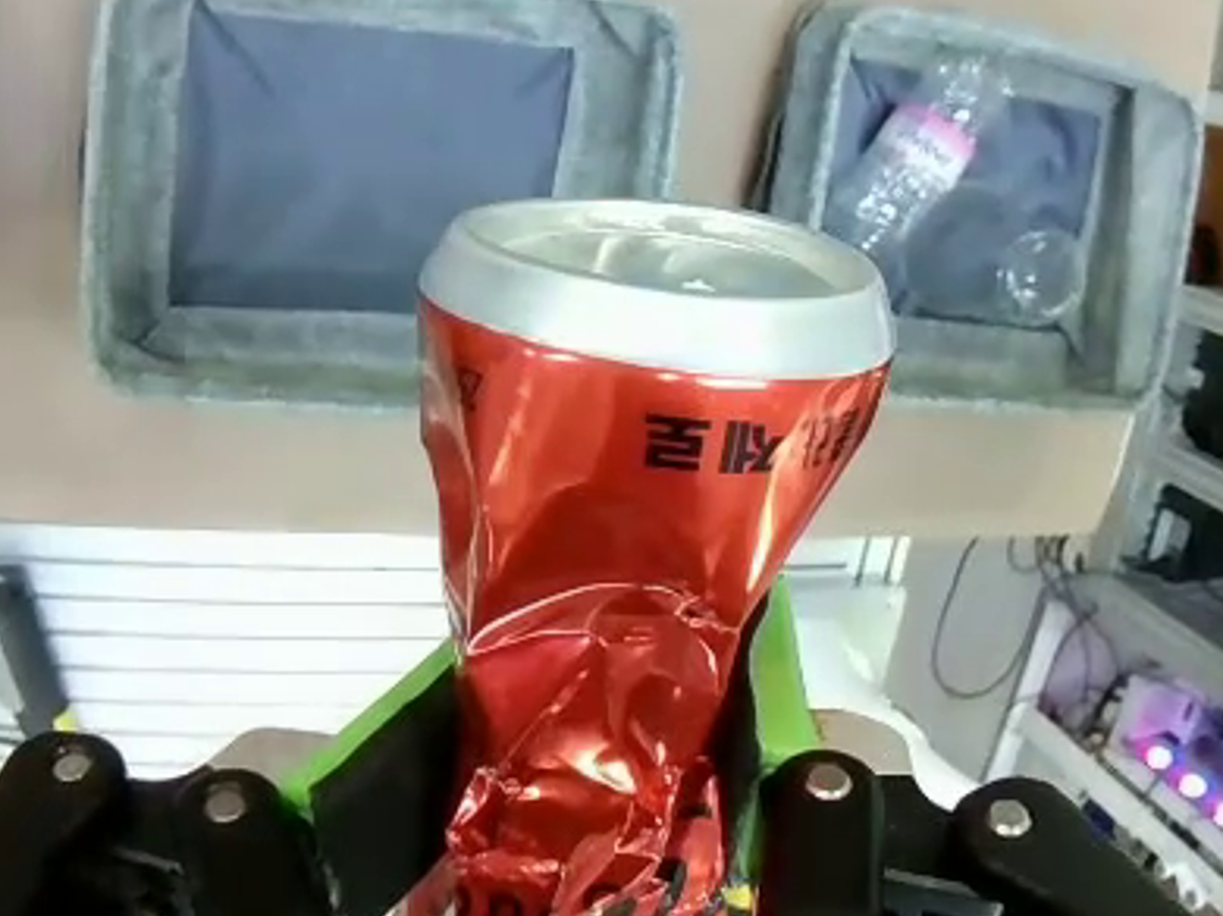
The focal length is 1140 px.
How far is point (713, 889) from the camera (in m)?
0.129
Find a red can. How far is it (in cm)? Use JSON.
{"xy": [653, 381], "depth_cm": 11.0}
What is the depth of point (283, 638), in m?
0.831
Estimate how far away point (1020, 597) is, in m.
2.032
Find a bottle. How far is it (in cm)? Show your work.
Position in the image: (926, 142)
Edge pixels: (885, 126), (954, 180)
Size in the image = sqrt((954 - 885)^2 + (180 - 126)^2) = 88 px
Real size: about 5.1 cm
Depth = focal length * real size / size in the image = 1140 * 5.1 / 88 = 66.1 cm
